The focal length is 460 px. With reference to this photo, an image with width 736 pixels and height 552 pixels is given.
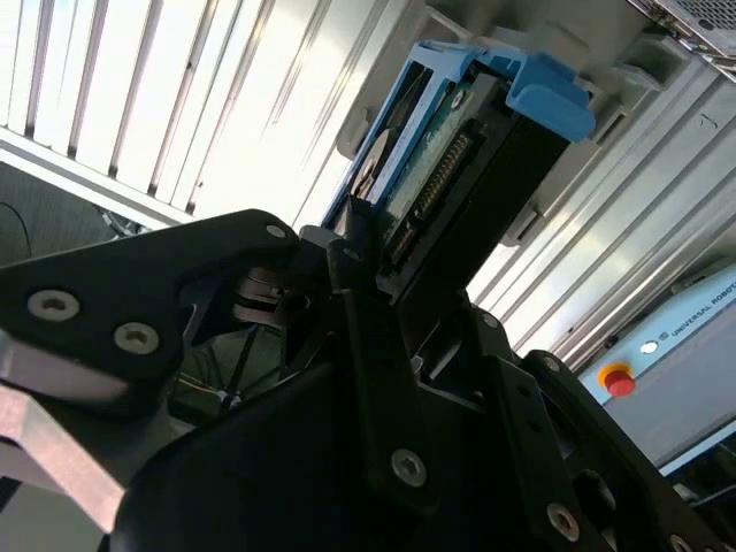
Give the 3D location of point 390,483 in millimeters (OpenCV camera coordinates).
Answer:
(3, 28, 61)

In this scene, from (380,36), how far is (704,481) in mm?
2257

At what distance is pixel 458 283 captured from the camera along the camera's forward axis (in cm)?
11.8

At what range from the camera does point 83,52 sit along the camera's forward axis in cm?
39.0

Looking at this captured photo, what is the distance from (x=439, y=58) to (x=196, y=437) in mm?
144

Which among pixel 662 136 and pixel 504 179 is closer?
pixel 504 179

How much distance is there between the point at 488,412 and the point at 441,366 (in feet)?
0.11

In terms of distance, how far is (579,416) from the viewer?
104 mm

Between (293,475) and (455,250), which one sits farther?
(455,250)

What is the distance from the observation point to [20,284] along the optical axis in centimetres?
6.7

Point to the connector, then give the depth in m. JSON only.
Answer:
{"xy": [443, 174], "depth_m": 0.113}

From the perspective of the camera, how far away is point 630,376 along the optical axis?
0.51m

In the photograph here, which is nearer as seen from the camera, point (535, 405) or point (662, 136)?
point (535, 405)

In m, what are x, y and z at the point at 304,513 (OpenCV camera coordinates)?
(-0.008, 0.032, 0.060)

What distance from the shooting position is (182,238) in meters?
0.09

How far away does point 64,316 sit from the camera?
66mm

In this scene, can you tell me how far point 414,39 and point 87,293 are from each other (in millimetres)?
372

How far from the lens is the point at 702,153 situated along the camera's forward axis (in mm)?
417
